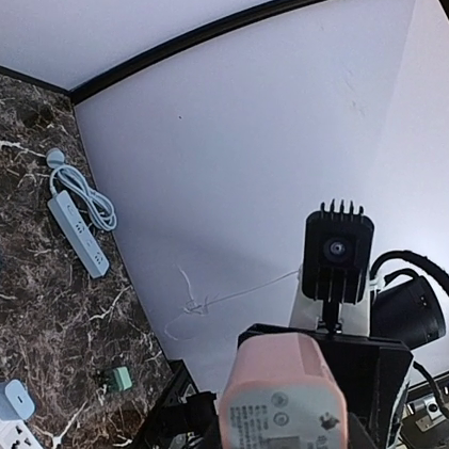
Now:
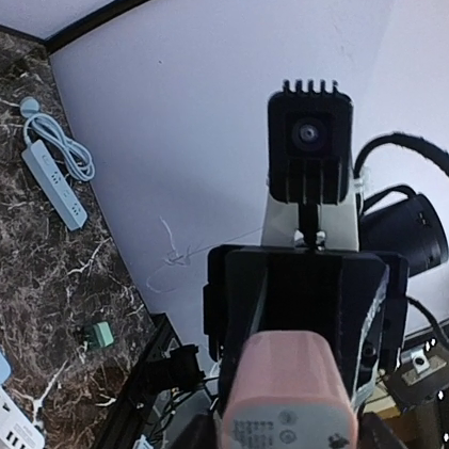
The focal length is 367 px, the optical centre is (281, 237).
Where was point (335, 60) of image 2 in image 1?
[347, 116]
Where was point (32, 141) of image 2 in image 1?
[58, 191]
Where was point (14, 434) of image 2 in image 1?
out of view
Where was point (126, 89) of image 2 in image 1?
[147, 142]
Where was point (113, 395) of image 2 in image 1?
[130, 436]
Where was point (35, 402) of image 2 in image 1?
[55, 439]
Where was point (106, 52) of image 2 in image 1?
[128, 106]
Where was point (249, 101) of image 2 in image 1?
[265, 157]
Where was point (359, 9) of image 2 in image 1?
[370, 64]
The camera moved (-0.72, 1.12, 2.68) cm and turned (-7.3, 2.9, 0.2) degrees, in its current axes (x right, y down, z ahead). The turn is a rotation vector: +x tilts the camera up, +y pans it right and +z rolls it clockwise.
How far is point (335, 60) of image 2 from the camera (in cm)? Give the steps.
In image 1: (347, 116)
Lens distortion: too large to triangulate
Depth ≈ 72.5 cm
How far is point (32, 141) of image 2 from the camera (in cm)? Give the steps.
In image 1: (58, 191)
Lens distortion: too large to triangulate
Depth ≈ 53.4 cm
